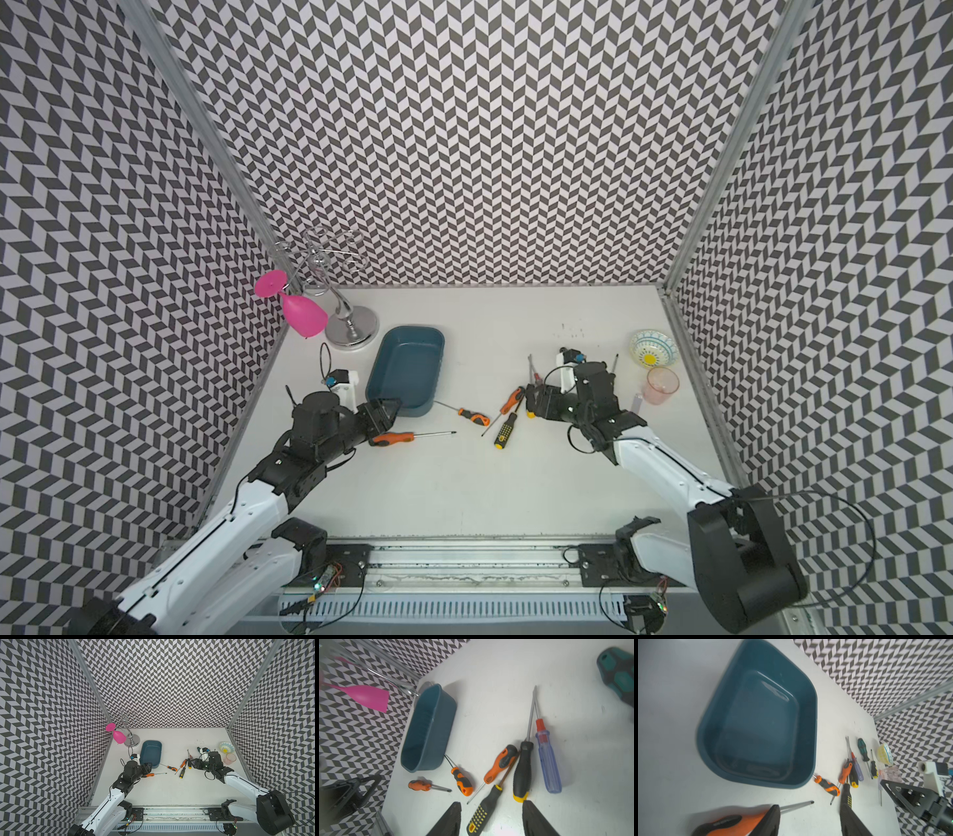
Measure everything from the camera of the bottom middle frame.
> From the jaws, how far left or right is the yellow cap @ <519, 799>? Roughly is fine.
I'd say 5 cm right.
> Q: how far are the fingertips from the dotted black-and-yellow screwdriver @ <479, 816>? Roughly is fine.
The fingertips are 12 cm from the dotted black-and-yellow screwdriver @ <479, 816>.
